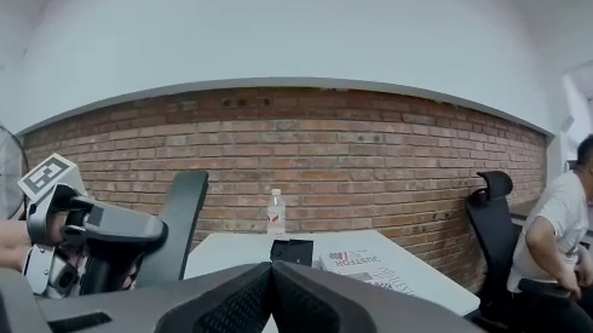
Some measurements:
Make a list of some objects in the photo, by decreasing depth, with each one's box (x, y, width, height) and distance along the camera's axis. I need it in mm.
- clear plastic bottle: [267, 189, 19, 48], 688 mm
- black box: [270, 239, 43, 27], 481 mm
- white printed box: [319, 249, 96, 46], 453 mm

